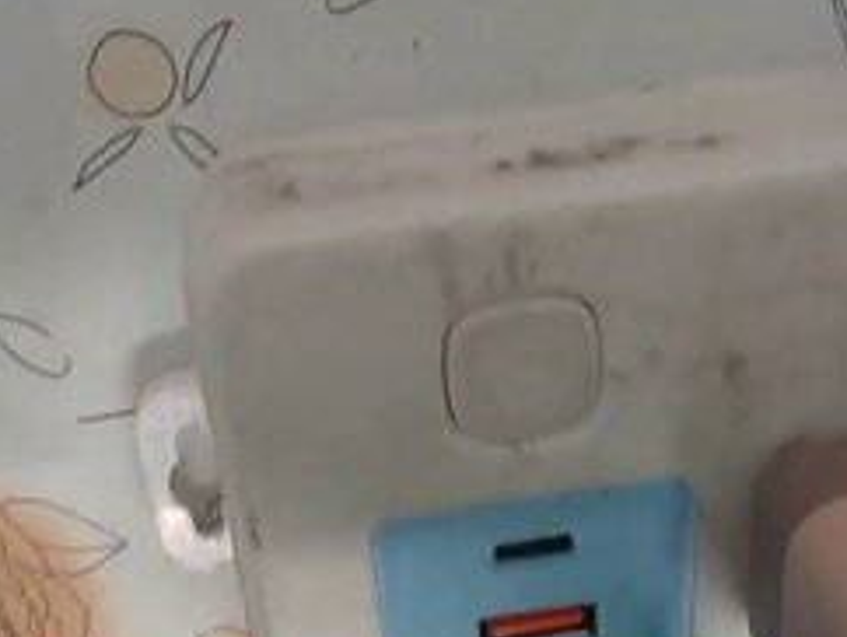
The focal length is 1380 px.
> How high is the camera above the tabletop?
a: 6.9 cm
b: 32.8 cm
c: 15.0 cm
c
